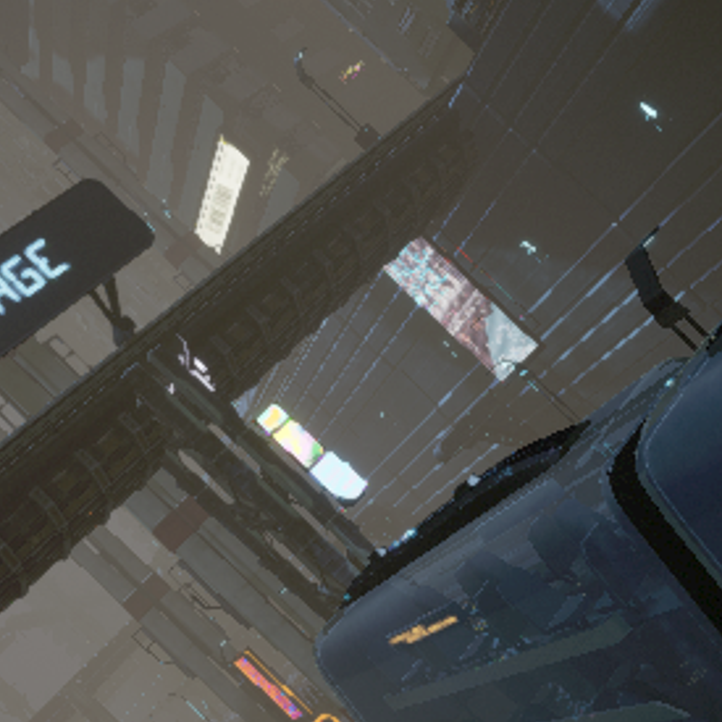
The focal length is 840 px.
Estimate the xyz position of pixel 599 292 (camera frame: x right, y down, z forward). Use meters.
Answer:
(7.30, -1.80, 27.87)

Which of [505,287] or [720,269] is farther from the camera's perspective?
[505,287]

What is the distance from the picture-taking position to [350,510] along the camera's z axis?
148 ft

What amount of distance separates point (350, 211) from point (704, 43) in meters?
9.12

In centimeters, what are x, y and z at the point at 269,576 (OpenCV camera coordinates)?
(-324, 762, 2849)

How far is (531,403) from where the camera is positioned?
32314mm

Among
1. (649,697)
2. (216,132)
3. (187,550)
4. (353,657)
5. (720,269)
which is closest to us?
(649,697)

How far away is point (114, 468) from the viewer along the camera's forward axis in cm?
1858

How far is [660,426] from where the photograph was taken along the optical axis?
271 inches

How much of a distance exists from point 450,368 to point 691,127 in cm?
1307

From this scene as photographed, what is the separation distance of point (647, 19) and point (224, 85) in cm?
3405

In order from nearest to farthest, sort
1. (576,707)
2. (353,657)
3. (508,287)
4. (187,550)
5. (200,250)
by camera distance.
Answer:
(576,707), (353,657), (187,550), (508,287), (200,250)

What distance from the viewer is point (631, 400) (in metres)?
29.7

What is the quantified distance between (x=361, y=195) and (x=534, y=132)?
219 inches

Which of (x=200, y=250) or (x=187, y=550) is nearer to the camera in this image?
(x=187, y=550)

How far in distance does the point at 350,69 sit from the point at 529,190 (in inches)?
1271

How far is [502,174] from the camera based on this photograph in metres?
27.7

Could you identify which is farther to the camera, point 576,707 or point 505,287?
point 505,287

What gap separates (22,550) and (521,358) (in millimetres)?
19772

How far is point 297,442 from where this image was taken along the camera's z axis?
68.3 ft

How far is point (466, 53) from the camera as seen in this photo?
4161cm

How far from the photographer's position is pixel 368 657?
12.4 m

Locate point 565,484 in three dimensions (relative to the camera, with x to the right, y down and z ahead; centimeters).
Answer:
(774, 493, 3259)
